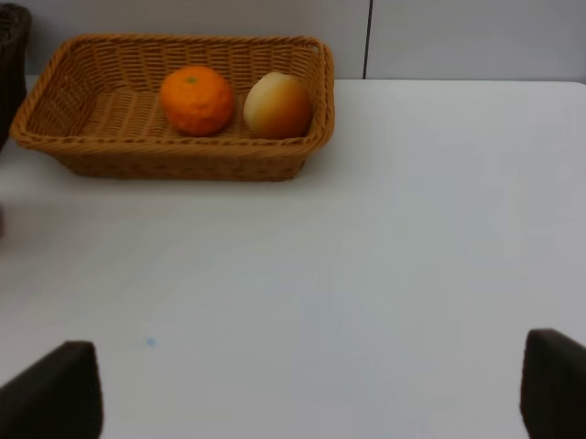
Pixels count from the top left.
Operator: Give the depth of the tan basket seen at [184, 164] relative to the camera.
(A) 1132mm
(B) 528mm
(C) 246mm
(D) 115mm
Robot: (B) 528mm
